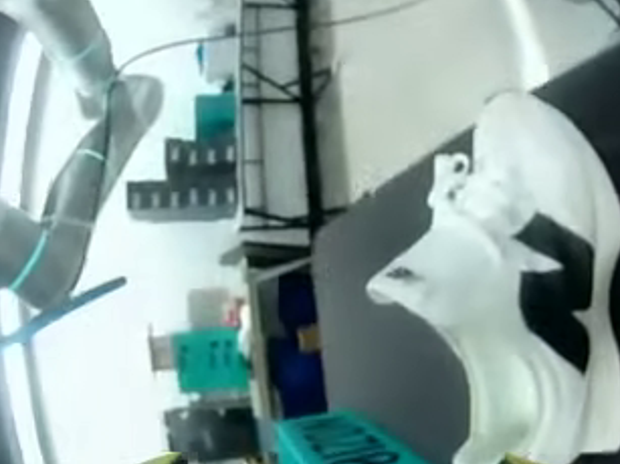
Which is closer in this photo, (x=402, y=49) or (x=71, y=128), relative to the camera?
(x=402, y=49)

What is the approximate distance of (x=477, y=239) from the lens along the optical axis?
25.6 cm

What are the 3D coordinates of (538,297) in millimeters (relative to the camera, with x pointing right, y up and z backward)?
(139, -37, -233)

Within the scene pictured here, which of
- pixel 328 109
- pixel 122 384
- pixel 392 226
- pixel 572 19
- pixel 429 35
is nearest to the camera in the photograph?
pixel 392 226

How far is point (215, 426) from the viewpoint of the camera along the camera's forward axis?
2.53 metres

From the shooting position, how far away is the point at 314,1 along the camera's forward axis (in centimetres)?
356.9

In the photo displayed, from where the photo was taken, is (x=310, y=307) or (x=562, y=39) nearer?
(x=562, y=39)

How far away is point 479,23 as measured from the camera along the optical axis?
1.50 meters

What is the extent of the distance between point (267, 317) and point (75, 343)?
1515 mm

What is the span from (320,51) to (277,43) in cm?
44.5

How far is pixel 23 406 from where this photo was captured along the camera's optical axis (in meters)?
2.37

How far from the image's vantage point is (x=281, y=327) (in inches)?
115.84

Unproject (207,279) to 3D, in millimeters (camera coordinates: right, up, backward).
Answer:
(-777, -342, -3139)

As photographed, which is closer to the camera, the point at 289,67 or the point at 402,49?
the point at 402,49

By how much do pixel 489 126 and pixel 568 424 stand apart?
0.726 feet

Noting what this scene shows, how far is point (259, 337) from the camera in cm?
257.9

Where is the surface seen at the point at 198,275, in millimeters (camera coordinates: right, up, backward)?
(-837, -309, -3129)

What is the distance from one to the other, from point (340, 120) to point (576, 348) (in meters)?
2.93

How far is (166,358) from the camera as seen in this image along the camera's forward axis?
105.05 inches

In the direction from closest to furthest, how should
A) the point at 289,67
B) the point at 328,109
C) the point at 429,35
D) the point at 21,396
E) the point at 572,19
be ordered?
the point at 572,19 < the point at 429,35 < the point at 21,396 < the point at 328,109 < the point at 289,67

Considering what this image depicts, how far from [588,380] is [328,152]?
315.0cm

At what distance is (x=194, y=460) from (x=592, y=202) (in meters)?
2.88

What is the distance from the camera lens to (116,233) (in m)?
3.02
